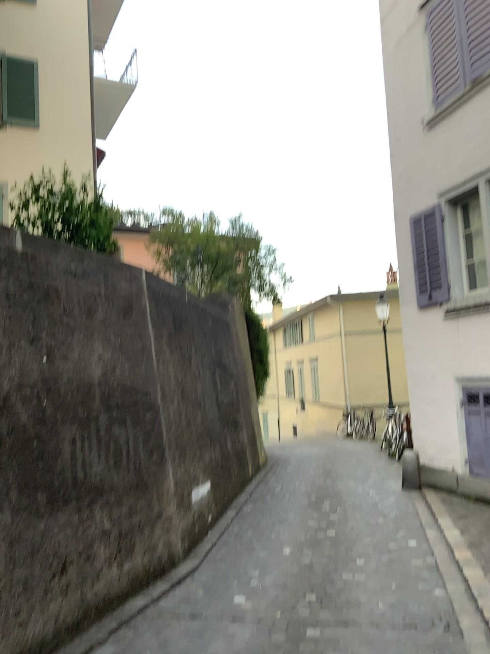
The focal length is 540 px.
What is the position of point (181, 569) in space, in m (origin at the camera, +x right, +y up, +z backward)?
(-0.56, -2.13, -4.74)

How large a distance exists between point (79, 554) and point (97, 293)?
1.95m

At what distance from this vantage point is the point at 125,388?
4.60 metres

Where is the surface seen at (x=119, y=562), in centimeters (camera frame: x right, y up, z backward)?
(-94, -177, -407)

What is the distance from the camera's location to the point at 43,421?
140 inches

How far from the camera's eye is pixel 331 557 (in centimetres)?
483

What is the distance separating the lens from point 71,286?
4.11m

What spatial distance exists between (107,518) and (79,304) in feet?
5.32

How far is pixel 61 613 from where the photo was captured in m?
3.38

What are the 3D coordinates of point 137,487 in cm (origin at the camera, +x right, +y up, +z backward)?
(-91, -137, -457)

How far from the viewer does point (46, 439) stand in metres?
3.54

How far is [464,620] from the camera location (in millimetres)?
3611

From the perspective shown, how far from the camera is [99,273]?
445 cm

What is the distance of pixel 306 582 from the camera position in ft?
14.1
